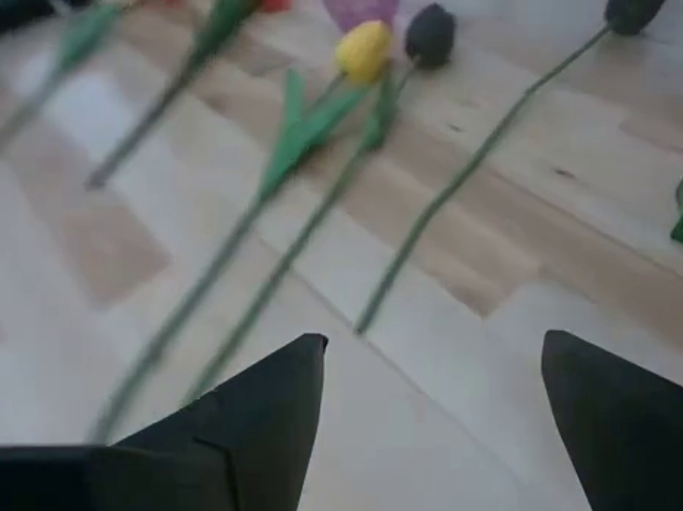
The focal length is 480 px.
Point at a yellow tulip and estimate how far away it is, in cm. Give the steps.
Pixel: (363, 49)
Opposite edges: (341, 40), (386, 60)
Apparent size = √((386 - 341)² + (60 - 40)²) = 49 px
Actual size ≈ 3.3 cm
Depth = focal length × actual size / apparent size = 480 × 3.3 / 49 = 32.3 cm
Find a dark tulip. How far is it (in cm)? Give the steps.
Pixel: (432, 30)
Opposite edges: (407, 30), (452, 41)
Apparent size = √((452 - 407)² + (41 - 30)²) = 46 px
Actual size ≈ 3.3 cm
Depth = focal length × actual size / apparent size = 480 × 3.3 / 46 = 34.4 cm
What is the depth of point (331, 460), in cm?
19.0
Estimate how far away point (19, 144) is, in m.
0.353
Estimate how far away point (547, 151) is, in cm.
28.0
